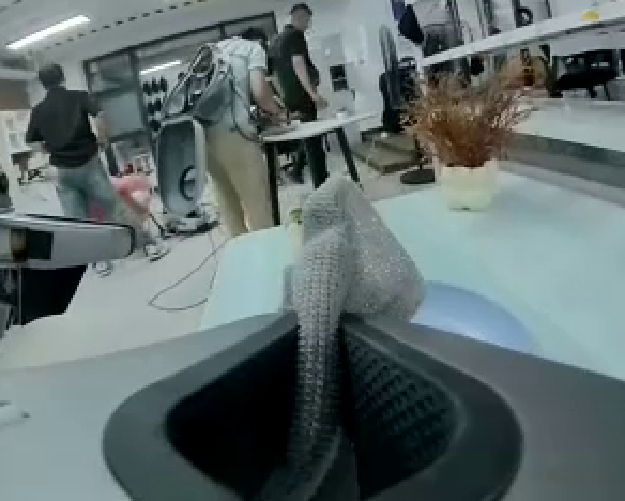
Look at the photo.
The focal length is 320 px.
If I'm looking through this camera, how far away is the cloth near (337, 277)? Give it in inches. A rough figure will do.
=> 4 in
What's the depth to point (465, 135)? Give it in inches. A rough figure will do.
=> 19 in
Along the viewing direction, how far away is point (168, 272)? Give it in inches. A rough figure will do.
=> 91 in
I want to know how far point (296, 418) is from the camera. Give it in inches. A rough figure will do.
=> 4 in
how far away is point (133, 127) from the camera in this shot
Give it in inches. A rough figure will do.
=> 186 in
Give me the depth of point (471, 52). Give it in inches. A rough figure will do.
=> 51 in
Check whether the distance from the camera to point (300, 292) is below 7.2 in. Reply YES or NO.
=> YES
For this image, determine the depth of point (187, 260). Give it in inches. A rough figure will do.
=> 97 in
